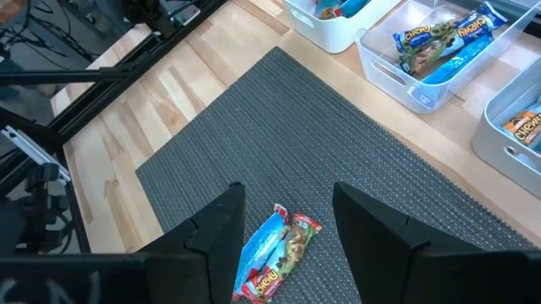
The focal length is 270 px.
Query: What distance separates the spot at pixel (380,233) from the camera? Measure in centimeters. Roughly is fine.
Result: 7 cm
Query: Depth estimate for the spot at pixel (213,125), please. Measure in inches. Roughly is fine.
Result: 19 in
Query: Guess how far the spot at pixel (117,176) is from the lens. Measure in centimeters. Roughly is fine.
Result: 53 cm
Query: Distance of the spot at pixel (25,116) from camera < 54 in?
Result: yep
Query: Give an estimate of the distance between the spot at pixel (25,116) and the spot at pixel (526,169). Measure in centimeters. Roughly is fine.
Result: 85 cm
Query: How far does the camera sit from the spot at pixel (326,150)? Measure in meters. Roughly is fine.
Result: 0.40 m
